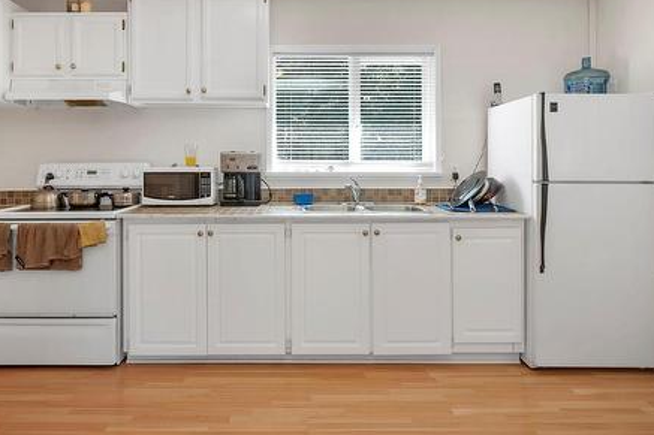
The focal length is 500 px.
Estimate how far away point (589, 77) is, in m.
3.35
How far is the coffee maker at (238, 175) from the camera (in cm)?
338.7
